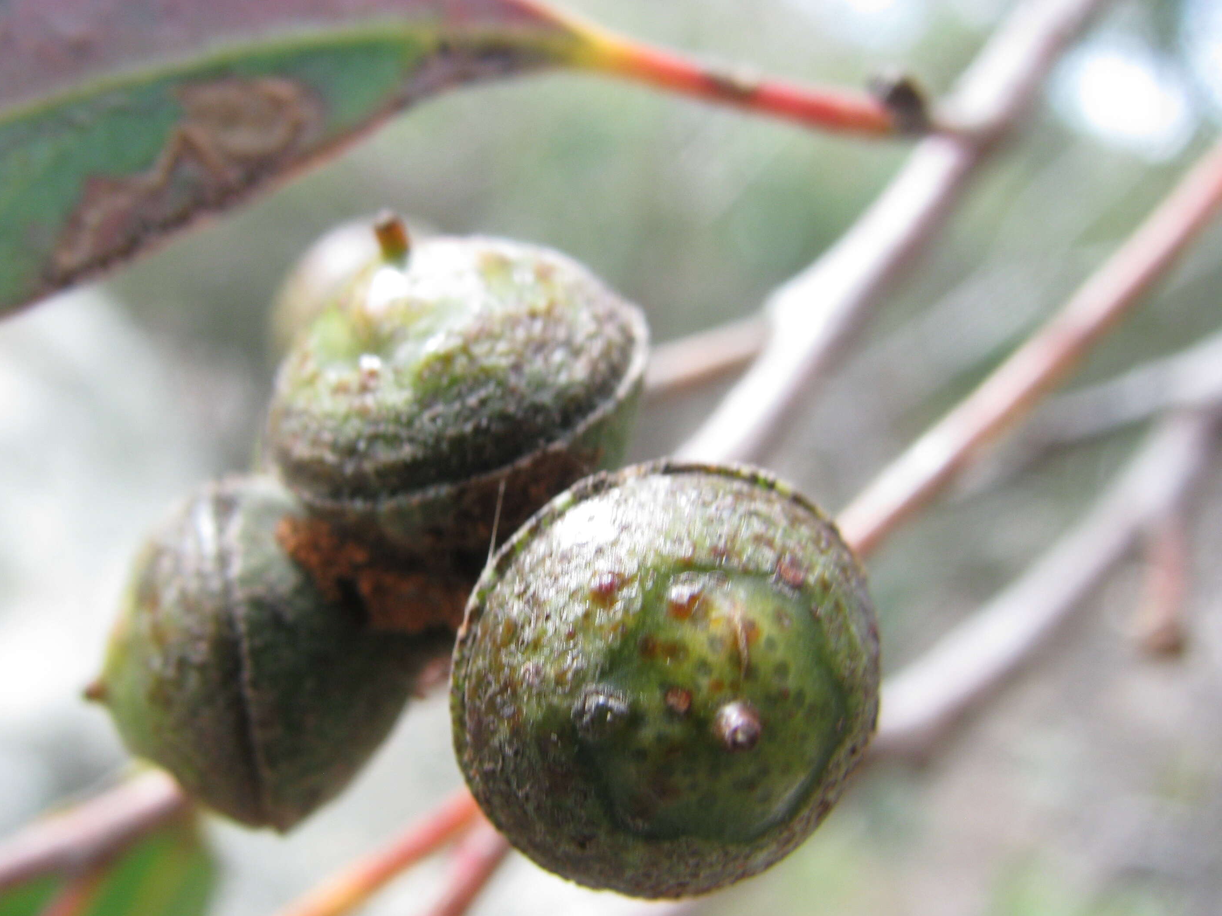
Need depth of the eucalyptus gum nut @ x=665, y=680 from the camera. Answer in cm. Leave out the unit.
4.6
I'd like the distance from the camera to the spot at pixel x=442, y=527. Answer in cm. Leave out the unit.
5.4
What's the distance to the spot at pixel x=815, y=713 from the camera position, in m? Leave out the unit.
0.047
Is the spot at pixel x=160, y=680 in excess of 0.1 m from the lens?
No
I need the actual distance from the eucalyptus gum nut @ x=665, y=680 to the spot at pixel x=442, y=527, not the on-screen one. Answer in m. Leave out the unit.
0.011
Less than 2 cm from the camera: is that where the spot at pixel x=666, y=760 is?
No
